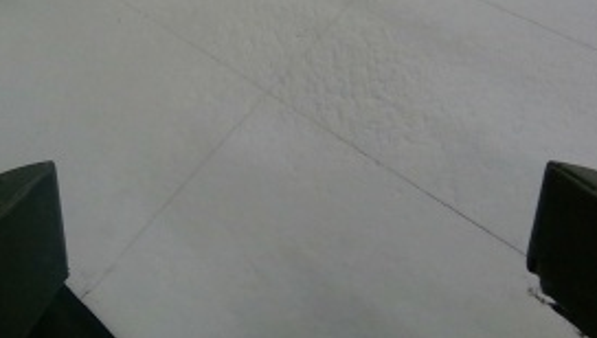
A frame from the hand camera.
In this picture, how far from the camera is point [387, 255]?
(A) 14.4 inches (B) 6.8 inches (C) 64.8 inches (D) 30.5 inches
(B)
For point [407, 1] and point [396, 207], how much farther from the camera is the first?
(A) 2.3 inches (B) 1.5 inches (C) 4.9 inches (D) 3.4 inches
(B)
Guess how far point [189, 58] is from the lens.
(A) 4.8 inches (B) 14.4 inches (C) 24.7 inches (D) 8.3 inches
(D)
